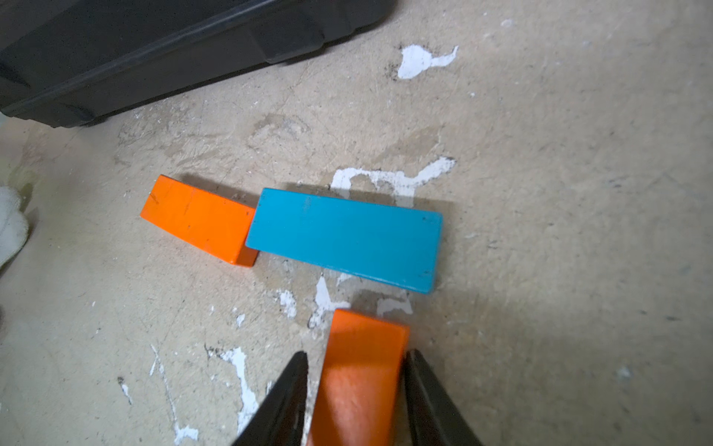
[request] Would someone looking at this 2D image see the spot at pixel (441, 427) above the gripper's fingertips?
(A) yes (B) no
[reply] (B)
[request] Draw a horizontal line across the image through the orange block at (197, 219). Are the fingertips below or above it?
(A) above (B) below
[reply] (B)
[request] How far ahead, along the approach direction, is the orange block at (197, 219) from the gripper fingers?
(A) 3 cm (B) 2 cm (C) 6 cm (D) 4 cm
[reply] (C)
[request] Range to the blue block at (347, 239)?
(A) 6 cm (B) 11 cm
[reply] (B)
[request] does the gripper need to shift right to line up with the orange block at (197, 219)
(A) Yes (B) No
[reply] (B)
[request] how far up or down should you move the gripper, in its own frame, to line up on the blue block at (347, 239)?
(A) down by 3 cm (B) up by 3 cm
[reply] (B)
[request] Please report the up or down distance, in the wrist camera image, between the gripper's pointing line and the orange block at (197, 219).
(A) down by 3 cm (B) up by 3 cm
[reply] (B)
